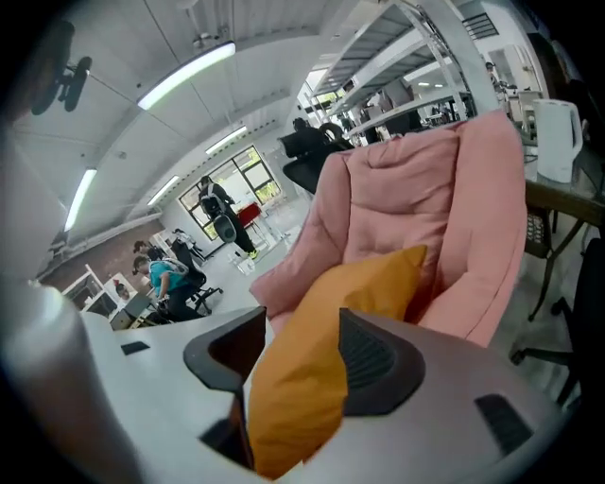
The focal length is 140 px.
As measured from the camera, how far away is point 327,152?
0.912 m

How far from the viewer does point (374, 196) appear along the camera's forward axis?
0.418 meters

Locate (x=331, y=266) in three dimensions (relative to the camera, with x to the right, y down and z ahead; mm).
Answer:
(119, 111, 570)

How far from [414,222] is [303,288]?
44.0cm

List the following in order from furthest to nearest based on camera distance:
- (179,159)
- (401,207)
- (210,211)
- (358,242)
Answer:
(179,159), (210,211), (358,242), (401,207)

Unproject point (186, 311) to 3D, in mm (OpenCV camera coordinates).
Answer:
(-1418, 892, 1356)

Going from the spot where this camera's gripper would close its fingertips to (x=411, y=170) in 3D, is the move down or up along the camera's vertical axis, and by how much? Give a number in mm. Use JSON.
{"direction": "up", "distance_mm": 225}

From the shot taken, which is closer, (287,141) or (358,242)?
(358,242)

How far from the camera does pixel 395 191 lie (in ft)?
1.147

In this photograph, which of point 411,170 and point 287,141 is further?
point 287,141

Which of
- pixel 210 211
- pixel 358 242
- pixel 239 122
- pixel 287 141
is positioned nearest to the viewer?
pixel 358 242

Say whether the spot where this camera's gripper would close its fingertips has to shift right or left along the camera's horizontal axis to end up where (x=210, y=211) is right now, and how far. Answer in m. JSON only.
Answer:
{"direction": "left", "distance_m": 1.505}

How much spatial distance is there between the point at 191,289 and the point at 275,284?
6.314 feet

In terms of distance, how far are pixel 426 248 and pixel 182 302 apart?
2.254 m

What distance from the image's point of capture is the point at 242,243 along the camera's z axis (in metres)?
2.571

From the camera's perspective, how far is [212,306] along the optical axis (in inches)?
73.22

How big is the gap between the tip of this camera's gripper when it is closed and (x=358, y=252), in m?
0.460

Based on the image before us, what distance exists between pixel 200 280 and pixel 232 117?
361.1 centimetres

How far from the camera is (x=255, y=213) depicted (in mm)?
2899

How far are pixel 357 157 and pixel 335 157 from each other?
5.70 inches

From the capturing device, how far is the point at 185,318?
1.315 meters

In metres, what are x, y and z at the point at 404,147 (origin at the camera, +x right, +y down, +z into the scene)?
(0.265, -0.237, 0.288)

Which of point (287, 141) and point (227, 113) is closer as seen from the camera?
point (287, 141)

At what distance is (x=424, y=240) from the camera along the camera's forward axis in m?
0.298

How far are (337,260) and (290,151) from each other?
0.690m

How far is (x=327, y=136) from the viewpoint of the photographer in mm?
906

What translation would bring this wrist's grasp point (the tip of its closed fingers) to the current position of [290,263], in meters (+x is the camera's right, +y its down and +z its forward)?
(-0.041, 0.047, 0.471)
